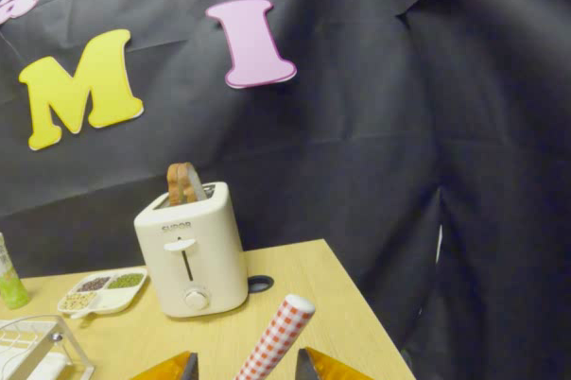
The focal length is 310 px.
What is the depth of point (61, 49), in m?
0.551
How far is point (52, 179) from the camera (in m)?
0.672
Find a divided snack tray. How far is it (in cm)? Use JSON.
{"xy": [104, 291], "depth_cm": 51.6}
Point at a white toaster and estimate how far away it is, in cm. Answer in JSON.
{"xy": [192, 262], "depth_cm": 38.4}
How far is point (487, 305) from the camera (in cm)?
53.3
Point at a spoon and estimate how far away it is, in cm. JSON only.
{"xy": [263, 356], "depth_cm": 11.7}
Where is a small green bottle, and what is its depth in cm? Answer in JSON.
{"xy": [1, 265], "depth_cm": 46.9}
